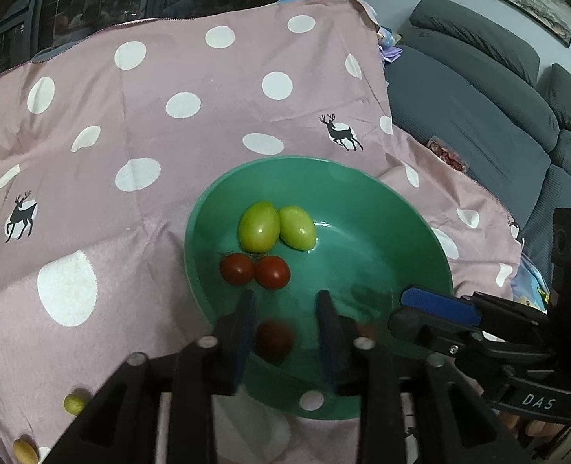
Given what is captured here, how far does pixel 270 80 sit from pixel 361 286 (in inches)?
17.91

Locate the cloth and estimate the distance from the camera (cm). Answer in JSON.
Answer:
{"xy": [92, 176], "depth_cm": 25.3}

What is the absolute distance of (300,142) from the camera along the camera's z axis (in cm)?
42.0

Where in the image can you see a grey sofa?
(485, 98)

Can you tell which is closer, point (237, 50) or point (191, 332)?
point (191, 332)

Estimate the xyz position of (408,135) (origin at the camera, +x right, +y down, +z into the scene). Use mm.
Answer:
(327, -260, 549)

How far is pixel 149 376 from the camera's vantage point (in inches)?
2.38

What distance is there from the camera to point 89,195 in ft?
0.764

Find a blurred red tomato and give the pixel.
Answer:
(274, 339)

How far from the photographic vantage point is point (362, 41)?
44.9 centimetres

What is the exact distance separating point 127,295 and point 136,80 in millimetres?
422

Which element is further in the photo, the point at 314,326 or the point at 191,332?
the point at 314,326

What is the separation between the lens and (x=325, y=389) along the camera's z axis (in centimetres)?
9.5

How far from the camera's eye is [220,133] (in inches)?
14.64

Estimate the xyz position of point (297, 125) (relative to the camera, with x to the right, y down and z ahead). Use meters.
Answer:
(0.024, -0.218, 0.459)

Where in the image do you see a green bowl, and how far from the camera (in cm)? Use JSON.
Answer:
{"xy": [414, 231], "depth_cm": 21.3}

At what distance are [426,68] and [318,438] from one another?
918mm

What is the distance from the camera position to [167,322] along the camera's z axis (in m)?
0.152

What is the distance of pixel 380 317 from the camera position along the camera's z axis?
0.691 feet

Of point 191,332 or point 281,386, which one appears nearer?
point 281,386

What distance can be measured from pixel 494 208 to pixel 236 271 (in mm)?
633
